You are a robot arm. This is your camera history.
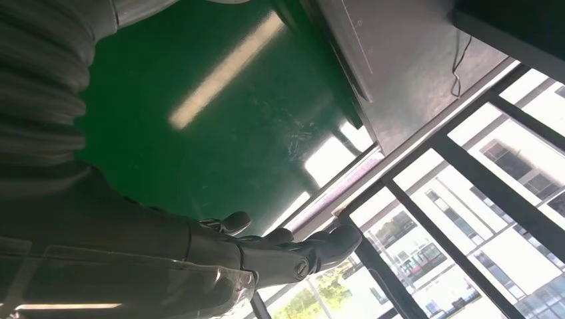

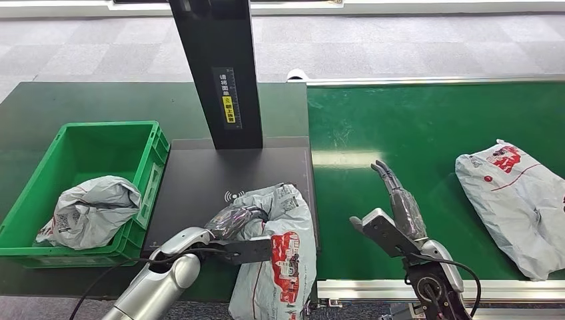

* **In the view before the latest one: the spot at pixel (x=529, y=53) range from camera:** 0.32 metres
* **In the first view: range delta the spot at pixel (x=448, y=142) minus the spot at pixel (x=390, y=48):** 1.82 metres
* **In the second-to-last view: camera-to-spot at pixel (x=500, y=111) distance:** 2.10 metres
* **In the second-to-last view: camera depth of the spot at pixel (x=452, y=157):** 2.15 metres
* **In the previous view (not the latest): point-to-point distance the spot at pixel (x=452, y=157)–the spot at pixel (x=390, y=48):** 2.14 metres
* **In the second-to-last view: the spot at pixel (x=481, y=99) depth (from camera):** 2.16 metres
